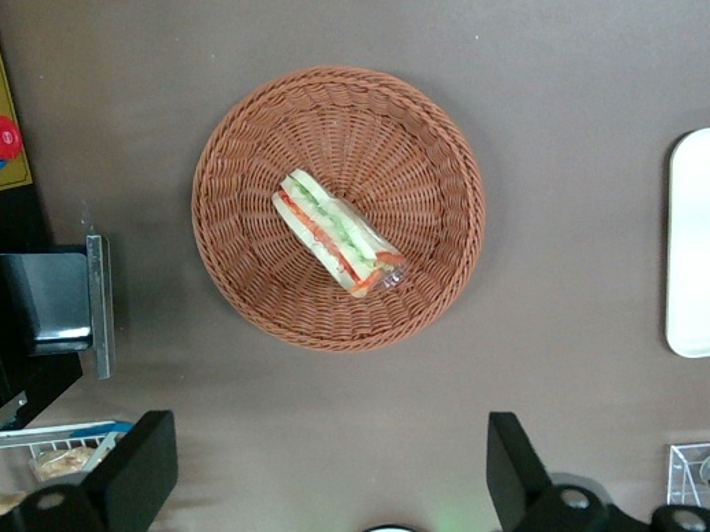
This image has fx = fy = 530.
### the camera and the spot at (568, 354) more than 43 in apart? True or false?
false

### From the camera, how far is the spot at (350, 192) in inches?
I'd estimate 22.0 in.

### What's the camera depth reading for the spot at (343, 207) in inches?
20.3 in.

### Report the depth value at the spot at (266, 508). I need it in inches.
Around 28.7 in.

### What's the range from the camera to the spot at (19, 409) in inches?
Somewhere near 21.4 in.

